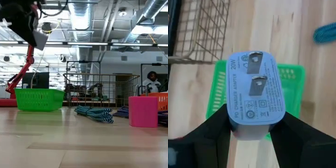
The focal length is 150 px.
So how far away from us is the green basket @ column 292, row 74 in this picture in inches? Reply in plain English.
Judging by eye, the green basket @ column 292, row 74 is 9.7in from the camera.
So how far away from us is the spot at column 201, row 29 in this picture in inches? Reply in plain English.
Judging by eye, the spot at column 201, row 29 is 14.7in from the camera.
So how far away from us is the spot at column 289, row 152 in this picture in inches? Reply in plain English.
Judging by eye, the spot at column 289, row 152 is 2.9in from the camera.
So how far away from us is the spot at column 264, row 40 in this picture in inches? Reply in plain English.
Judging by eye, the spot at column 264, row 40 is 12.1in from the camera.
